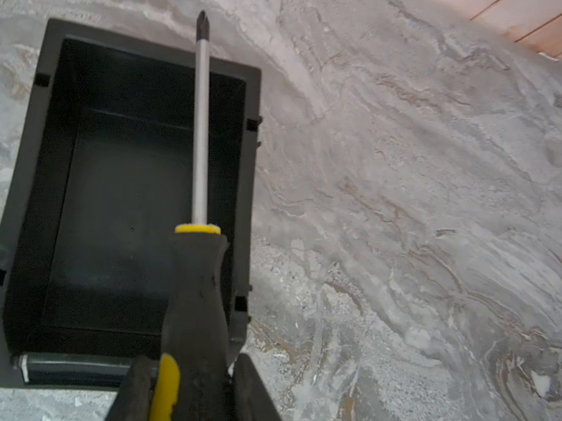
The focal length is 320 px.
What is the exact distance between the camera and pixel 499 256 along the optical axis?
366mm

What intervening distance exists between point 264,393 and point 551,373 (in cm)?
38.4

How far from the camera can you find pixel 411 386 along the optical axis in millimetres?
299

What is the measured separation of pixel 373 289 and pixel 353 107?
153 mm

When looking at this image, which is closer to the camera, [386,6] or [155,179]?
[155,179]

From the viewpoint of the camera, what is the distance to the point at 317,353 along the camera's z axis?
0.874 feet

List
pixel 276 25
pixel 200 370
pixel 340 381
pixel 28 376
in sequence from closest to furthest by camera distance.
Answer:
pixel 200 370 < pixel 28 376 < pixel 340 381 < pixel 276 25

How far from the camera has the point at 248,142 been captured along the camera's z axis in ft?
0.580

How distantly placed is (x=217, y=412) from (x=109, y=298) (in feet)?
0.543

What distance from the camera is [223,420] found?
7.2 cm

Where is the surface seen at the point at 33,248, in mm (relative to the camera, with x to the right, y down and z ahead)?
(-128, 19, 142)

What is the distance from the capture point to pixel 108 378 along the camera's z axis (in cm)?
15.4

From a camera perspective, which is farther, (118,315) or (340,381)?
(340,381)

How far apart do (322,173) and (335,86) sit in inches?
3.28

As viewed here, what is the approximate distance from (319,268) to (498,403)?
0.625 ft

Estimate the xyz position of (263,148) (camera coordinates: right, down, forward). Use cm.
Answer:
(-1.6, -4.9, 27.4)

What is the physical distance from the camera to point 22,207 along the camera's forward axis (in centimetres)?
12.3

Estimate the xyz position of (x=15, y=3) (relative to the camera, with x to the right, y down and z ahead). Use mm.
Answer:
(-202, -150, 198)

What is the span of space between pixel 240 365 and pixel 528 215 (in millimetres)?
396

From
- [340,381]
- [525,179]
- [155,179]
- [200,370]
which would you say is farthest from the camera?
[525,179]

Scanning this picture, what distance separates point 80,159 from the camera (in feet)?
0.665

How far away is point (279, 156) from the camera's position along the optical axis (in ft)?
0.916

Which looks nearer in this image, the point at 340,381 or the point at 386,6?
the point at 340,381
